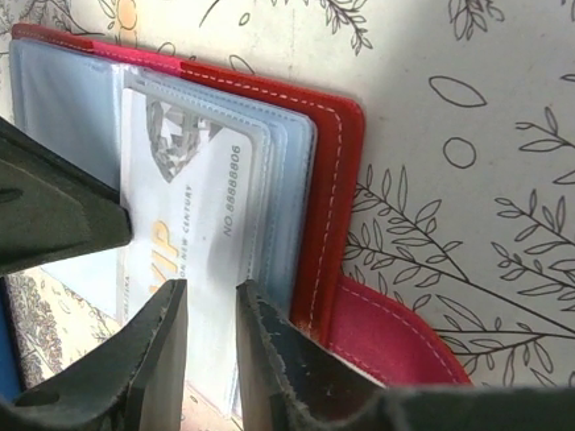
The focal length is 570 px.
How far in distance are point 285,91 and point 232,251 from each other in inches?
1.75

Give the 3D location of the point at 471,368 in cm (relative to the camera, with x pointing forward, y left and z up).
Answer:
(12.2, -3.7, -3.1)

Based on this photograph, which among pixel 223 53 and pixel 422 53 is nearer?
pixel 422 53

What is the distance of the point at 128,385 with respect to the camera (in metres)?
0.076

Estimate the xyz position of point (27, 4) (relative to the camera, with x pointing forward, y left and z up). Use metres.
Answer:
(0.208, 0.100, 0.081)

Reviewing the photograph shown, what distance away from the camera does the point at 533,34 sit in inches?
3.87

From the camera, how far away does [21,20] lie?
213 millimetres

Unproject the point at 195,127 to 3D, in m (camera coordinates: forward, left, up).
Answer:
(0.146, 0.024, 0.023)

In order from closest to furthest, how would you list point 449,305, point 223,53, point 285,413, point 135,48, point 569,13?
point 285,413 < point 569,13 < point 449,305 < point 223,53 < point 135,48

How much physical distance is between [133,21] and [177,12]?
0.85 inches

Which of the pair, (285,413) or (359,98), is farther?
(359,98)

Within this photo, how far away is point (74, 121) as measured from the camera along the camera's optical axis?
0.620 ft

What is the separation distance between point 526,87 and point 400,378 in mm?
69

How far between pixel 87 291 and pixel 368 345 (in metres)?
0.132

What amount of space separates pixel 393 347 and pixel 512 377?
2.6cm

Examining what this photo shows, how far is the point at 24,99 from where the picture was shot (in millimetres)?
212

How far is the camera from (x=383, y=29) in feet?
0.378

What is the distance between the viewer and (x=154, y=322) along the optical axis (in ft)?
0.347

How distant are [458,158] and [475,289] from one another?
0.026 m

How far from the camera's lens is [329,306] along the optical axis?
141 millimetres

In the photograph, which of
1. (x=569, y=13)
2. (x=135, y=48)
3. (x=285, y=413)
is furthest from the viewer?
(x=135, y=48)

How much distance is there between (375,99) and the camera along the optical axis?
12.0 centimetres

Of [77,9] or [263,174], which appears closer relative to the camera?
[263,174]
